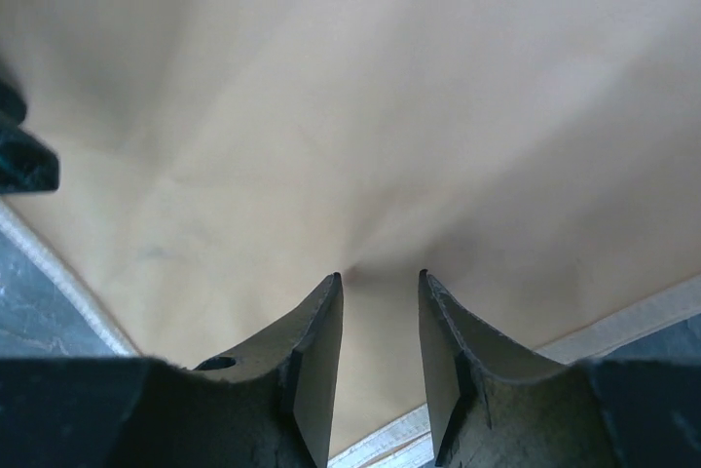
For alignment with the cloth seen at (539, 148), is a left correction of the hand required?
nope
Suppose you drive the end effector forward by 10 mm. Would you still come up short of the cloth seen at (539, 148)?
yep
